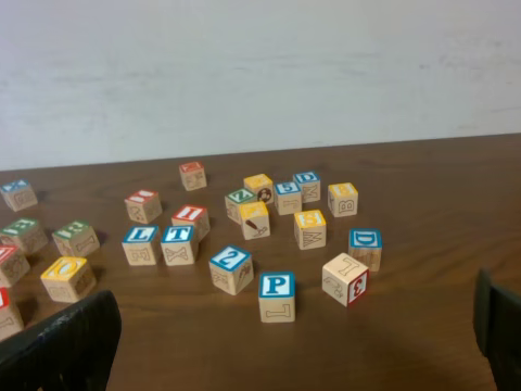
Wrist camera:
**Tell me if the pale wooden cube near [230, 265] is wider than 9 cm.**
no

